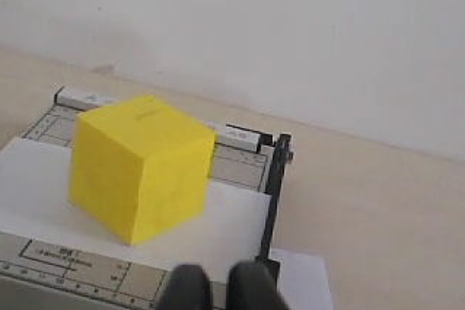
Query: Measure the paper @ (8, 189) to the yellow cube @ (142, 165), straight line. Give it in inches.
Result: 4.2
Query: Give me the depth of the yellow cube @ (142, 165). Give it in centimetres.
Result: 39.4
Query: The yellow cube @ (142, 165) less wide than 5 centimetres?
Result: No
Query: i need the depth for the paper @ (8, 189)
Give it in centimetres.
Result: 45.0
